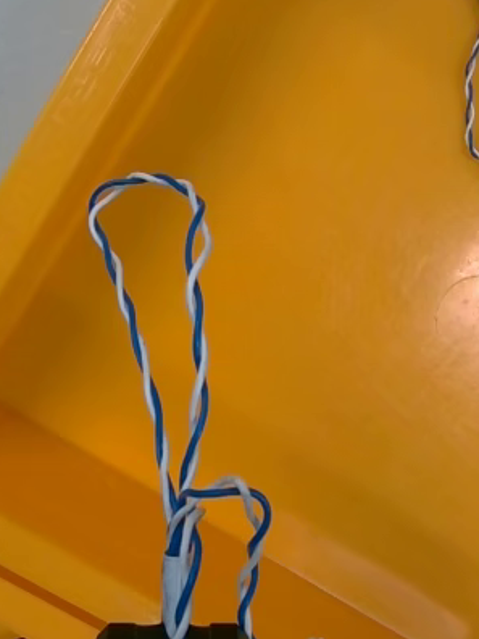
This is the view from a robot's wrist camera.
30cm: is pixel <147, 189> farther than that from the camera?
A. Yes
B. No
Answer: B
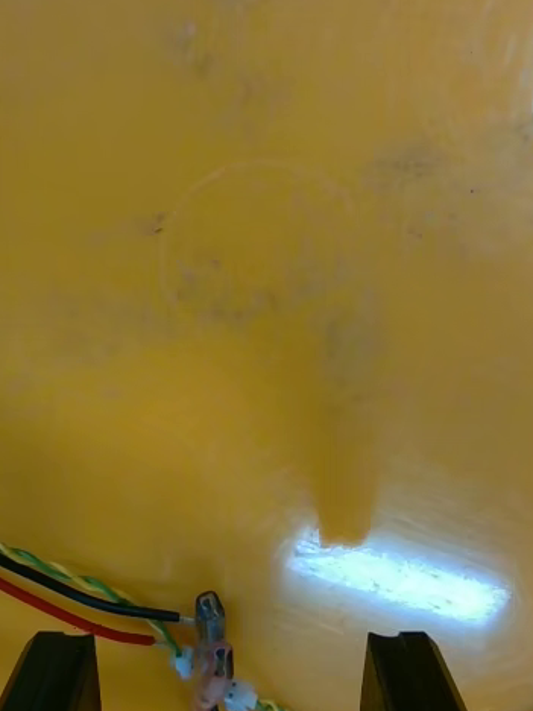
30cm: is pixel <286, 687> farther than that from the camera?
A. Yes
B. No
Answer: B
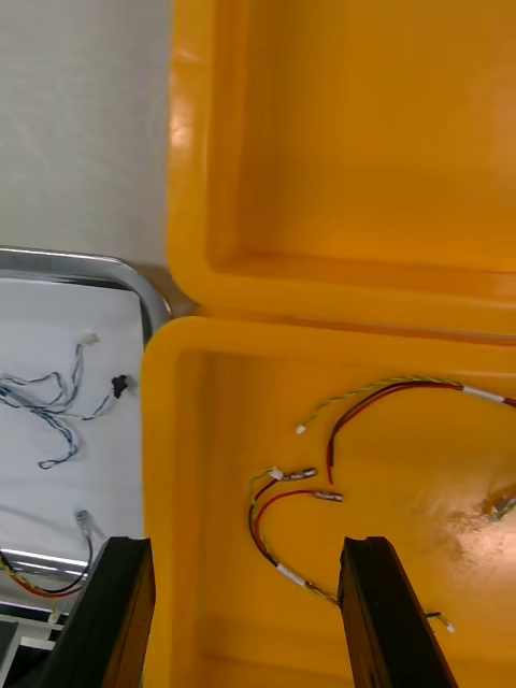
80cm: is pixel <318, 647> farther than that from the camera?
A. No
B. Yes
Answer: A
